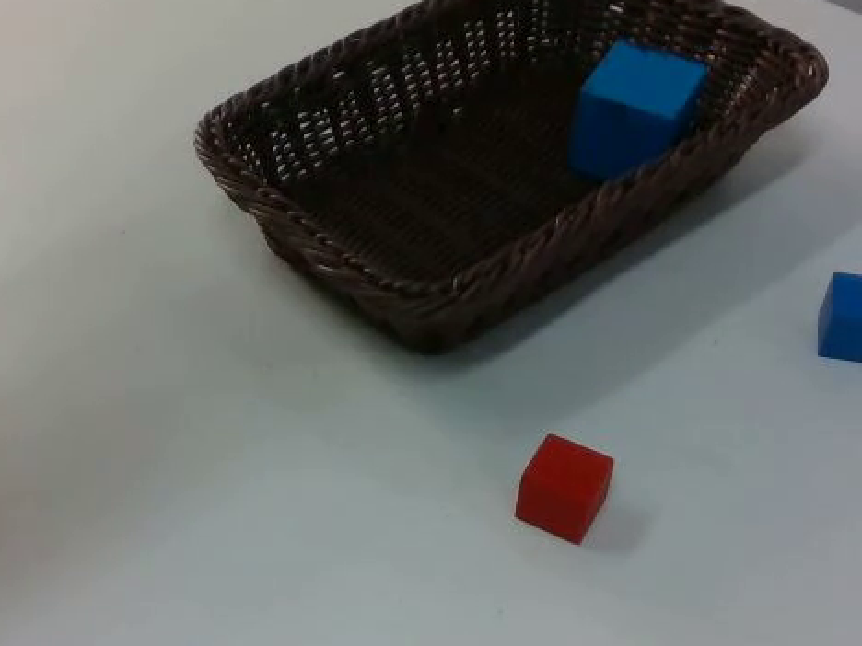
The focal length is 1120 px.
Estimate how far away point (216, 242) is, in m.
0.61
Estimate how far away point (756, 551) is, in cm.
45.7
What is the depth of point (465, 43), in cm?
65.0
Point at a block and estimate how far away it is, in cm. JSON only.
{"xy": [634, 107], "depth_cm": 56.5}
